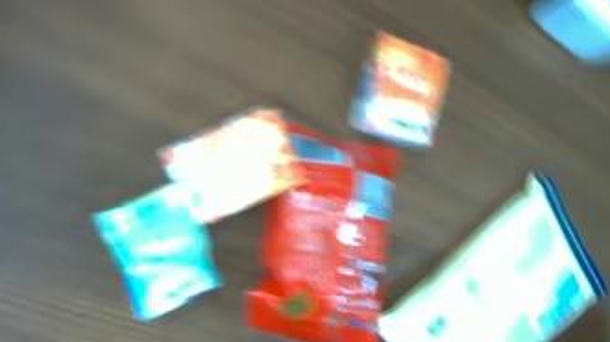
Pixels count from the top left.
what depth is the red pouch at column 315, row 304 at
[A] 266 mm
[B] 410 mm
[B] 410 mm

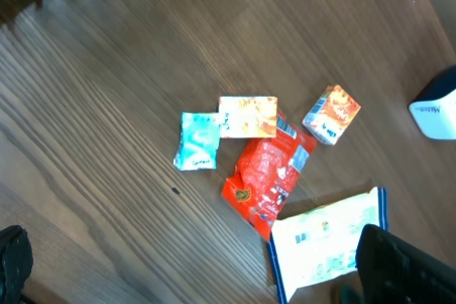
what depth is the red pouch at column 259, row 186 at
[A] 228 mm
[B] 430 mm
[B] 430 mm

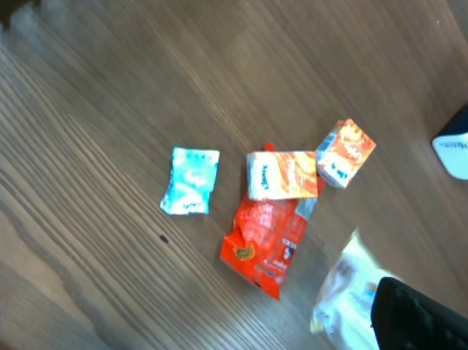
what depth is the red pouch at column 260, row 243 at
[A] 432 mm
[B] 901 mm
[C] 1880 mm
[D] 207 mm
[A] 432 mm

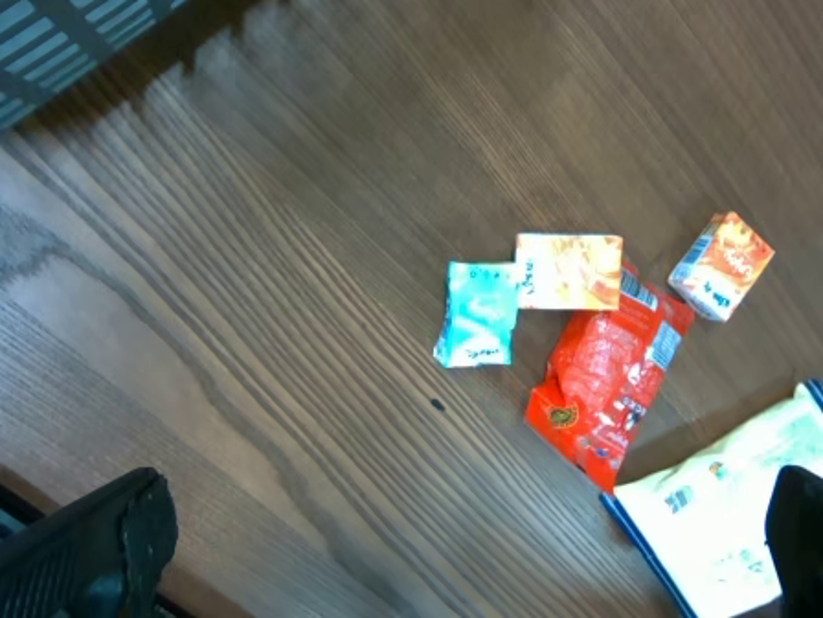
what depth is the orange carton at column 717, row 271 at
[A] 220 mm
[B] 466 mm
[B] 466 mm

